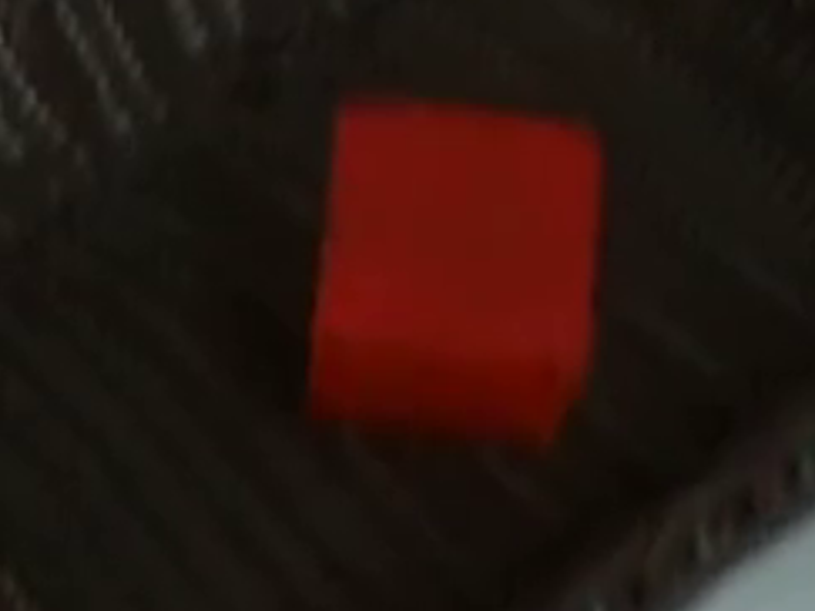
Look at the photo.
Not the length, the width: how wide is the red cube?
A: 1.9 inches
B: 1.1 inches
A

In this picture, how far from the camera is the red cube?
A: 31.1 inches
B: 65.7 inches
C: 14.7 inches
C

